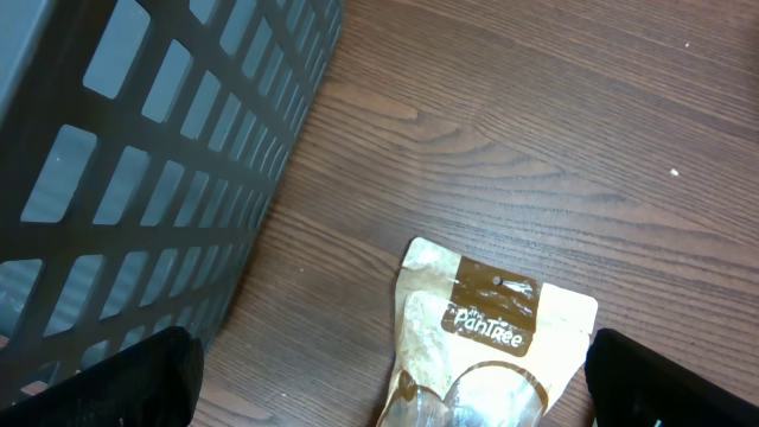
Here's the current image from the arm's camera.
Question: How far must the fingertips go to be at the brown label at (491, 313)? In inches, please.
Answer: 9.0 inches.

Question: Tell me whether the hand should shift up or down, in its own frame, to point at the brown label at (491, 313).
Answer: Down.

